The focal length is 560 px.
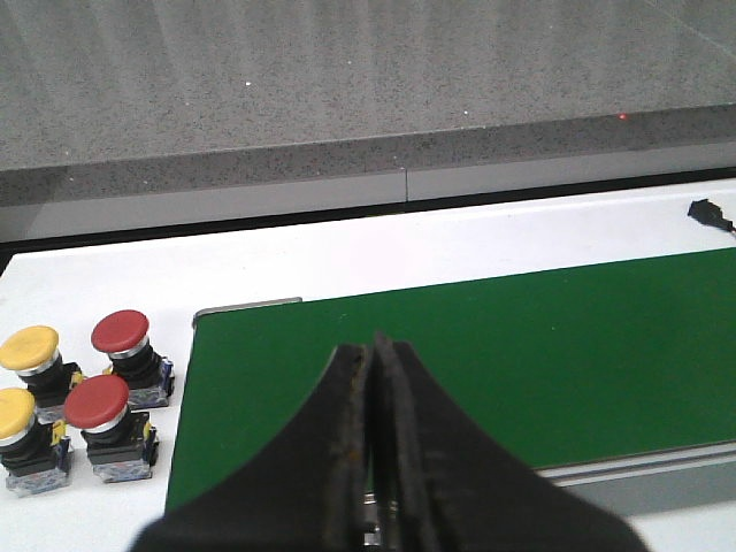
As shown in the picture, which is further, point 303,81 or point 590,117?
point 303,81

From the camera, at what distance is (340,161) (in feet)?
1.810

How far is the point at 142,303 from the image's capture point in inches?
20.43

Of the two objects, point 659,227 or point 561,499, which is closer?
point 561,499

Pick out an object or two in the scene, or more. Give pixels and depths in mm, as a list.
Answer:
- bench (93,289): 537 mm

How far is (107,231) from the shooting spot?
0.593 meters

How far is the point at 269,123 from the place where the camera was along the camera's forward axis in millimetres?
568

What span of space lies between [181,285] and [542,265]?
0.339 m

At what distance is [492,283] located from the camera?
413mm

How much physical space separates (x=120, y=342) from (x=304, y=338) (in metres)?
0.124

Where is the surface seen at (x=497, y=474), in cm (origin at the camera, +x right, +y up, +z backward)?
(1.6, -2.7, -7.0)

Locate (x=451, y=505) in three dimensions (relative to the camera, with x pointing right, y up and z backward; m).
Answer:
(0.009, -0.028, -0.062)

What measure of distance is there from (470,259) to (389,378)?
44.6cm

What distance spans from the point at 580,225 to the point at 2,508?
53.0 cm

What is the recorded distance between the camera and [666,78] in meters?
0.590

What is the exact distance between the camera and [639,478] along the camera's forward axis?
1.044ft

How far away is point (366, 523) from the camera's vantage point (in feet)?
0.304
